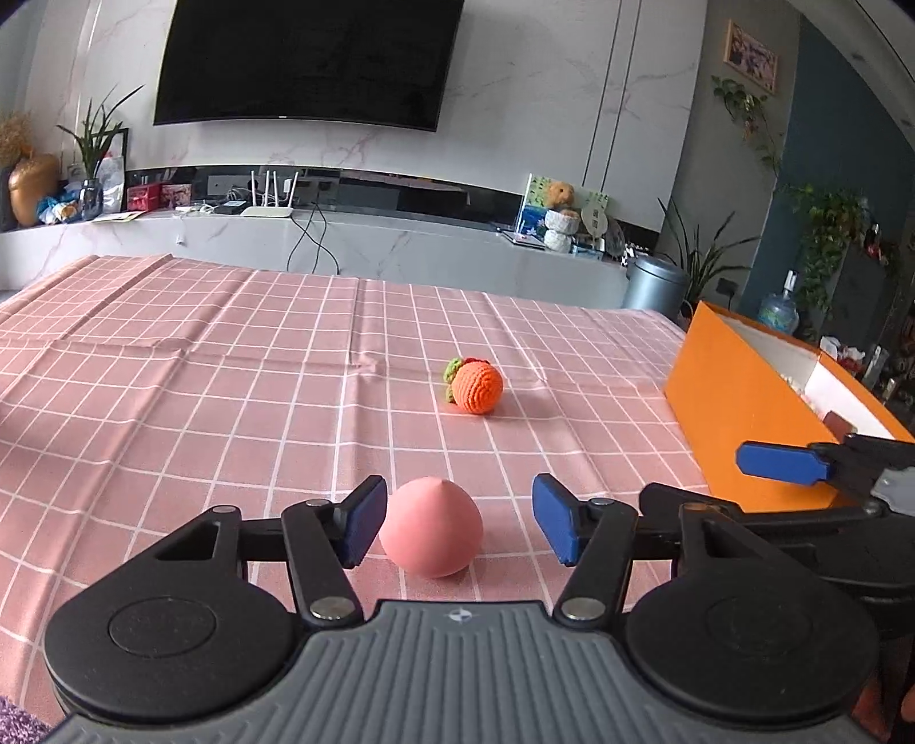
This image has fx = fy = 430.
Towing the soft pink peach-shaped ball and the crocheted orange fruit near [474, 383] away from the lens together, is the soft pink peach-shaped ball the trailing one?
Answer:
yes
To tow the orange box near [729, 394] further from the centre of the photo, which side of it should the rope be tied to, left or right?
Answer:
right
